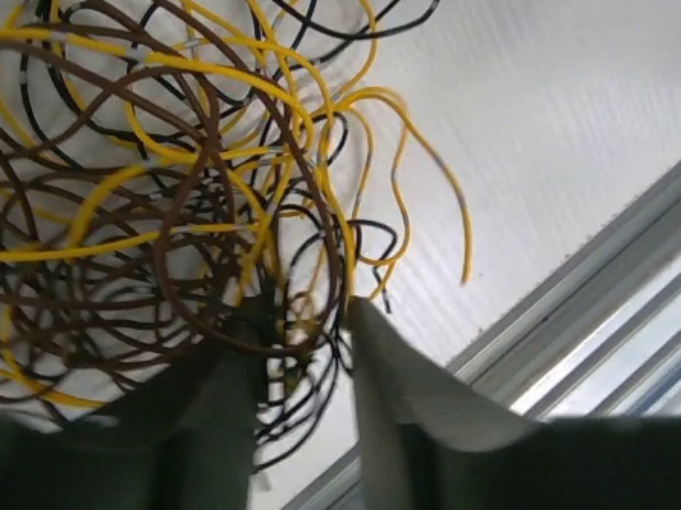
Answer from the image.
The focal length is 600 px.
Camera-to-point at (537, 373) range?
1) 25.3 centimetres 2) 36.5 centimetres 3) 76.4 centimetres 4) 52.8 centimetres
1
Camera-to-point at (564, 297) range?
1) 51.7 centimetres 2) 5.4 centimetres 3) 24.4 centimetres 4) 11.5 centimetres
3
Camera-to-point at (622, 282) range?
1) 50.2 centimetres 2) 25.6 centimetres 3) 35.8 centimetres 4) 18.2 centimetres
2
Camera-to-point at (501, 93) range?
1) 36.4 centimetres 2) 19.5 centimetres 3) 10.5 centimetres
2
